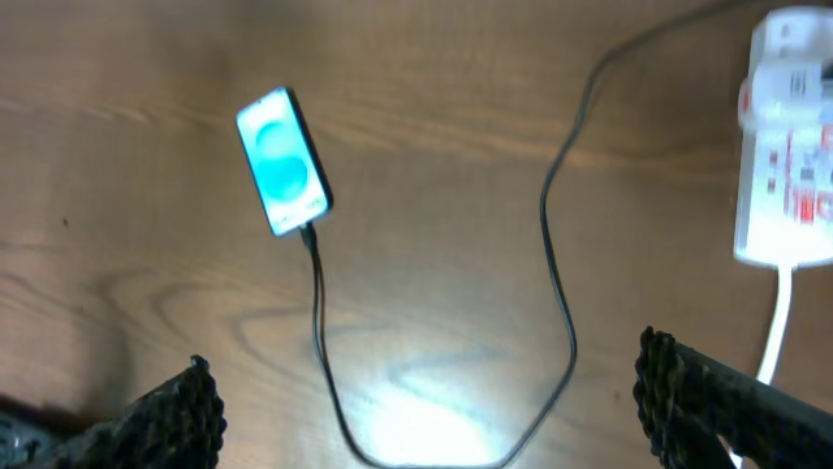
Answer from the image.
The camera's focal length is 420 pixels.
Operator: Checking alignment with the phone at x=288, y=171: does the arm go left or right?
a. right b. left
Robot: b. left
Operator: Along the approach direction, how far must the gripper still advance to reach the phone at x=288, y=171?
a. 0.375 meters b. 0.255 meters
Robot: a. 0.375 meters
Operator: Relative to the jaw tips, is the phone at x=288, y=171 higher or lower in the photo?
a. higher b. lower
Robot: a. higher
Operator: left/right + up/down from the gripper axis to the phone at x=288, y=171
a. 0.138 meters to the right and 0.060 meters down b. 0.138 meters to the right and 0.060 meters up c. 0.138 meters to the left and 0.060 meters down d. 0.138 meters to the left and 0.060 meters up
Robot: c. 0.138 meters to the left and 0.060 meters down
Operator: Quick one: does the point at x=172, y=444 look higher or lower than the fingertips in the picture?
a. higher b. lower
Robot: b. lower
